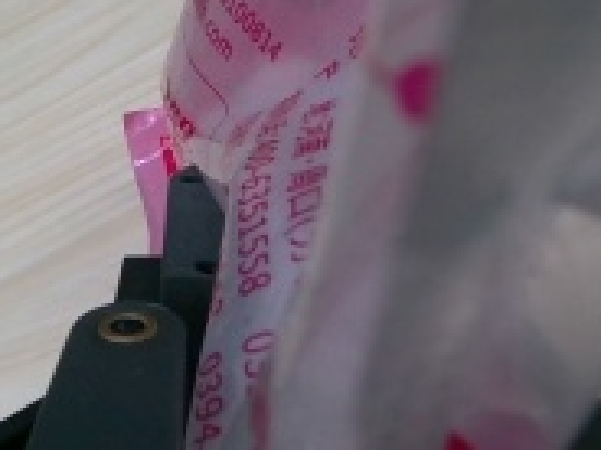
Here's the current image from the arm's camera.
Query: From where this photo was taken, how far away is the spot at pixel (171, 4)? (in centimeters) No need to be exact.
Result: 27
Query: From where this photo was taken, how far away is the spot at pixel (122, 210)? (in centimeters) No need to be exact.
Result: 22
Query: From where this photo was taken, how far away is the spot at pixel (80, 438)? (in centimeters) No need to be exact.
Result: 6
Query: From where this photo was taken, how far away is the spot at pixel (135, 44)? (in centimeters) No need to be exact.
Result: 26
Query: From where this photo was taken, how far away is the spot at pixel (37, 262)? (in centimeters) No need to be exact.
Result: 21
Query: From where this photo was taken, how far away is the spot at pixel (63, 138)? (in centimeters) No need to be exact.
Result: 24
